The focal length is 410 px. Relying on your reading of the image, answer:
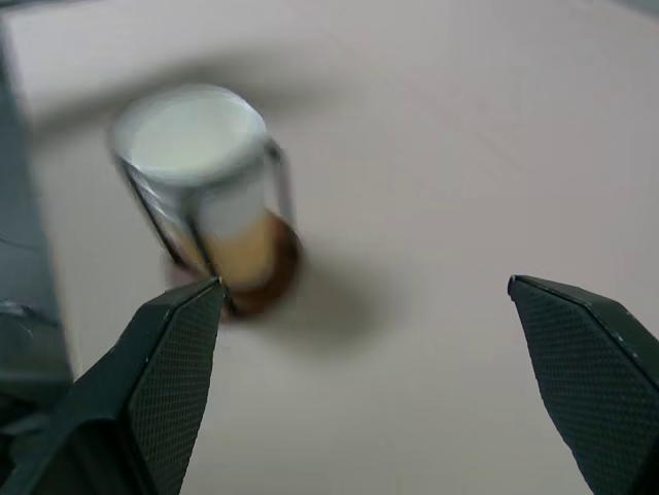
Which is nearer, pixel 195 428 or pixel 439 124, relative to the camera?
pixel 195 428

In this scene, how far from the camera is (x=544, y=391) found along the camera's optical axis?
0.088m

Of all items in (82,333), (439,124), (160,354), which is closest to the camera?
(160,354)

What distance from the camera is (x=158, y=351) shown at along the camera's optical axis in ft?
0.214

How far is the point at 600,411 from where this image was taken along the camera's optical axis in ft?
0.227

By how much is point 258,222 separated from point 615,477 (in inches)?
8.63

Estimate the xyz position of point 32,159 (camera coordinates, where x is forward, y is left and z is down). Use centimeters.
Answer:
(39.8, 28.7, -8.9)

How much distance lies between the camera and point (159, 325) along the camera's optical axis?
7.0 cm

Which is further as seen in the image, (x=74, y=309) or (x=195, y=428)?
(x=74, y=309)

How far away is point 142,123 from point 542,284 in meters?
0.204

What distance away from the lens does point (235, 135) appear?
21.2 cm

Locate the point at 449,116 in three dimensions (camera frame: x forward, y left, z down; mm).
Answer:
(419, -130, -138)

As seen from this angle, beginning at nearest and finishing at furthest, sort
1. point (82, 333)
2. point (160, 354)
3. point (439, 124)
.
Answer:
point (160, 354), point (82, 333), point (439, 124)

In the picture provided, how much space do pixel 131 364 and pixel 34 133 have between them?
47.2cm

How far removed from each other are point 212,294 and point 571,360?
0.076 m

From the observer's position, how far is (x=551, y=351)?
85 mm

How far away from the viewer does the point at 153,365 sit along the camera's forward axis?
0.063 metres

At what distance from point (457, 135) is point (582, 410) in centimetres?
36.6

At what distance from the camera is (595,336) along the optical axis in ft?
0.232

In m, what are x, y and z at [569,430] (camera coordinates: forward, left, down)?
(0.078, -0.048, 0.035)

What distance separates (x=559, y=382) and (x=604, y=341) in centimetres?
1.8

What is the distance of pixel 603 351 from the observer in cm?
6.8

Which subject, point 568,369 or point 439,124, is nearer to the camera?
point 568,369
